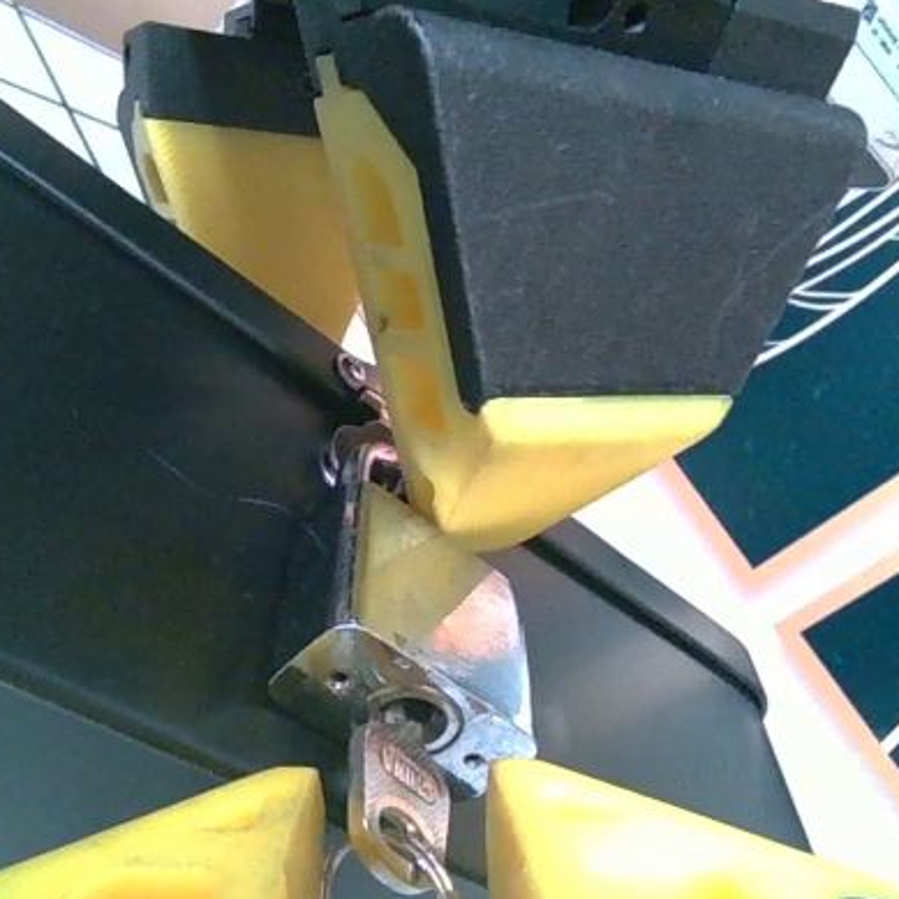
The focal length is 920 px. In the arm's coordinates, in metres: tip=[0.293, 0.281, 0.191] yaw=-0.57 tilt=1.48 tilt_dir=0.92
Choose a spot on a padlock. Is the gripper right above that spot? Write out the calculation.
Padlock: pixel (426, 615)
Where the gripper would land: (395, 812)
Gap right in the picture ≈ -0.002 m
Gap up in the picture ≈ 0.022 m
Picture right, in the arm's axes = (cos(yaw), sin(yaw)) = (cos(-0.57), sin(-0.57)) = (0.842, -0.540)
Picture up, in the arm's axes = (-sin(yaw), cos(yaw)) = (0.540, 0.842)
Move = gap right × picture right + gap up × picture up = -0.002 × (0.842, -0.540) + 0.022 × (0.540, 0.842) = (0.010, 0.020) m
Goal = tip + move = (0.293, 0.281) + (0.010, 0.020) = (0.303, 0.301) m
Length of the move = √(0.010² + 0.020²) = 0.022 m
Lined up (within 0.02 m)? 0.022 ≥ 0.02, so no
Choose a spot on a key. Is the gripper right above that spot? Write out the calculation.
Key: pixel (384, 777)
Where the gripper would land: (395, 812)
Gap right in the picture ≈ -0.001 m
Gap up in the picture ≈ 0.004 m
Picture right, in the arm's axes = (cos(yaw), sin(yaw)) = (cos(-0.57), sin(-0.57)) = (0.842, -0.540)
Picture up, in the arm's axes = (-sin(yaw), cos(yaw)) = (0.540, 0.842)
Move = gap right × picture right + gap up × picture up = -0.001 × (0.842, -0.540) + 0.004 × (0.540, 0.842) = (0.001, 0.004) m
Goal = tip + move = (0.293, 0.281) + (0.001, 0.004) = (0.294, 0.285) m
Length of the move = √(0.001² + 0.004²) = 0.004 m
Lined up (within 0.02 m)? 0.004 < 0.02, so yes
